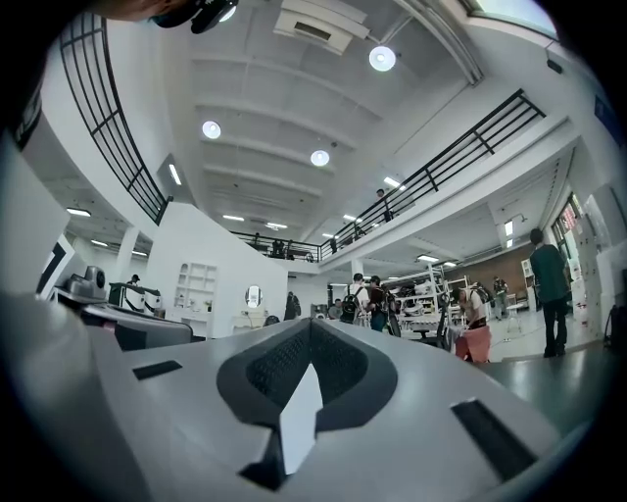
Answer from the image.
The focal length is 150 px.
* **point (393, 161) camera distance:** 4.41 meters
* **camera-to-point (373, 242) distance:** 3.34 meters
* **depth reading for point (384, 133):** 3.35 meters
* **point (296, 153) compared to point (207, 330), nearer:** point (207, 330)
